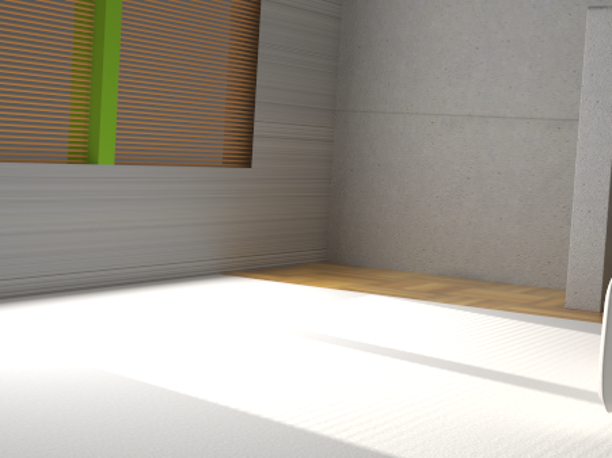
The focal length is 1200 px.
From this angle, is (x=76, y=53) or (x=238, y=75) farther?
(x=238, y=75)

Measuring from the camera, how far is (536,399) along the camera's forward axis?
13.8 ft

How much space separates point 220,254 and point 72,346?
2.82 metres

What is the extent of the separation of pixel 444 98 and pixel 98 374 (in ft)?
15.0

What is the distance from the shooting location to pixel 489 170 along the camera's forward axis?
801cm

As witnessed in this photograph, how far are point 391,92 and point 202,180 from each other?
1799 millimetres

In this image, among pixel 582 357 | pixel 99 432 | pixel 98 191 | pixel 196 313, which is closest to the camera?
pixel 99 432

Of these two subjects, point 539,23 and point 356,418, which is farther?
point 539,23

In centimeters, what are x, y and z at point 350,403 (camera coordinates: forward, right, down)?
(394, 15, 57)

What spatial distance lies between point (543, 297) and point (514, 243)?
733 mm

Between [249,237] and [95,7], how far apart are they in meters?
2.01

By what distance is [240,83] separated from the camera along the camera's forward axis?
787 centimetres

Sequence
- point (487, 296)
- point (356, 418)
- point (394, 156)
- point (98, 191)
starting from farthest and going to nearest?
point (394, 156) > point (487, 296) > point (98, 191) > point (356, 418)

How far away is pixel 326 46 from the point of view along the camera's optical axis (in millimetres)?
8364

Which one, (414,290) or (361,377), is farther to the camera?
(414,290)

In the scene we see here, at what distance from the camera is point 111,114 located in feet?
20.9

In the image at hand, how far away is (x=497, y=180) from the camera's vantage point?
7.98 m

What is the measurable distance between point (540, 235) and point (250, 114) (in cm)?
206

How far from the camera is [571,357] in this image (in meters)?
5.14

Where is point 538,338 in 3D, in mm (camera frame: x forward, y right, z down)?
(5621, 1077, 508)

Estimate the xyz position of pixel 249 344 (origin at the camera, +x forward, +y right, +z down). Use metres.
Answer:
(4.93, -0.24, 0.48)

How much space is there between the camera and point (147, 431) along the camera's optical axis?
3379 millimetres

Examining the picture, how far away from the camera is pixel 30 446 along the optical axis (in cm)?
314
